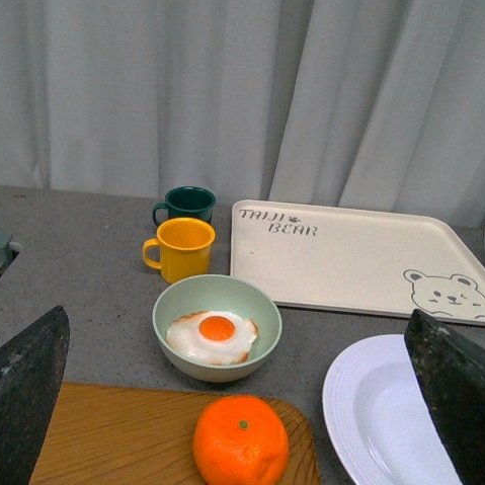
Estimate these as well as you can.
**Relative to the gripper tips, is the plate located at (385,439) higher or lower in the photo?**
Lower.

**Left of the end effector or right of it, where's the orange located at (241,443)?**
Right.

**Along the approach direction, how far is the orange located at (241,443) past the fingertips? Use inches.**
Approximately 4.1 inches.

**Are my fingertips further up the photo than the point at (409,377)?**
Yes.

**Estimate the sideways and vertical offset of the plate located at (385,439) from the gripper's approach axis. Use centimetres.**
16.4 centimetres right, then 27.2 centimetres down.

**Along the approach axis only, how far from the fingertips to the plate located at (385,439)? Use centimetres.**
Approximately 15.3 centimetres.

